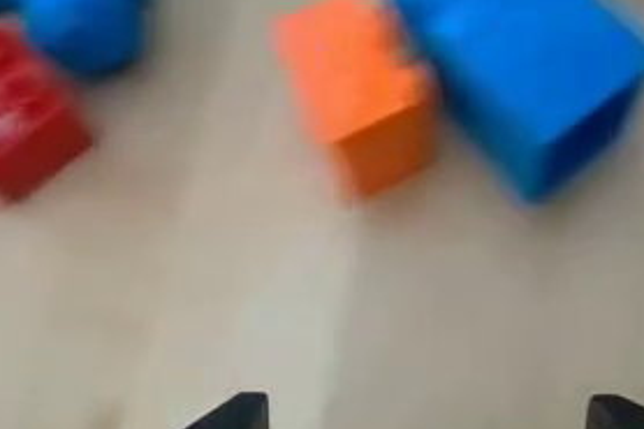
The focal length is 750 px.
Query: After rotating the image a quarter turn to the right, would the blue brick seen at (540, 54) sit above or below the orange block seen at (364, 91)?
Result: below
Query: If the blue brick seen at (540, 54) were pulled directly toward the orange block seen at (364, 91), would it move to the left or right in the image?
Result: left
